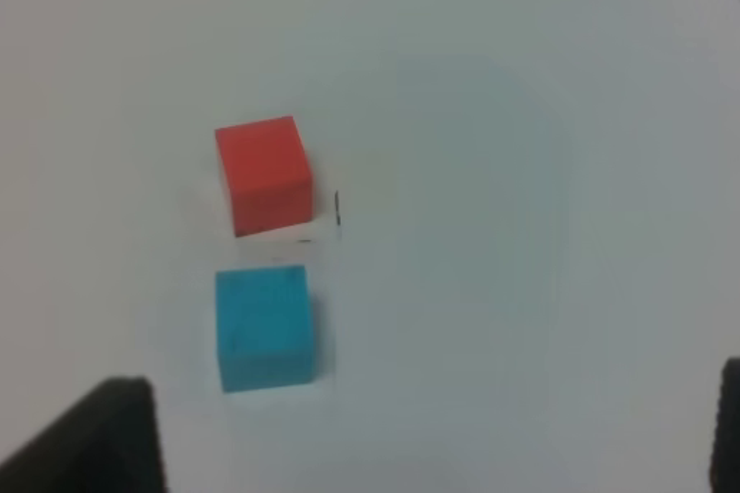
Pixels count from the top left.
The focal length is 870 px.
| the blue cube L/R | Left |
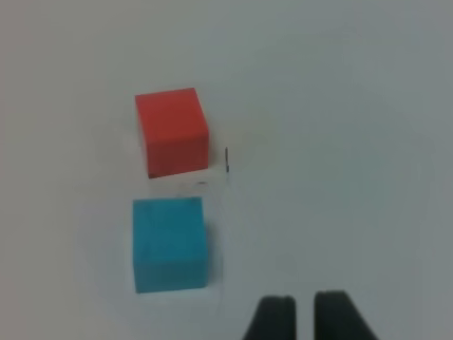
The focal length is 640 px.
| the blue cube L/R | Left |
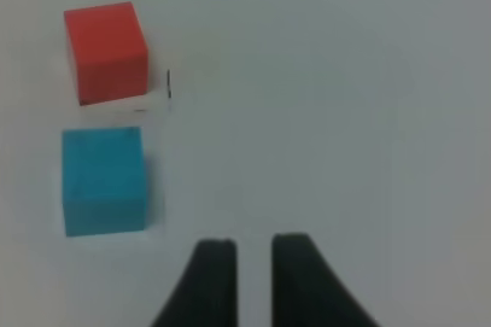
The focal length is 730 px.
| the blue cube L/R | Left |
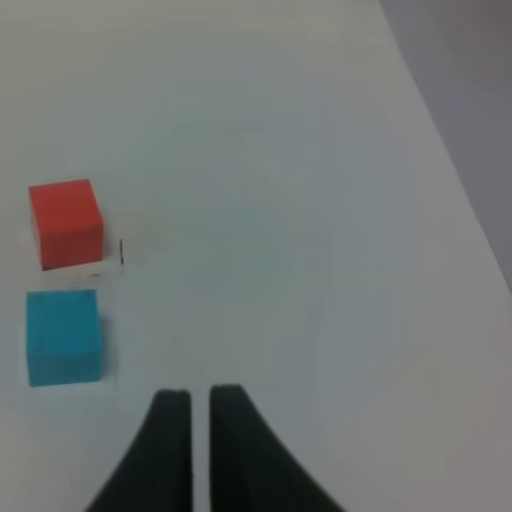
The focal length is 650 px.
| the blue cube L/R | Left |
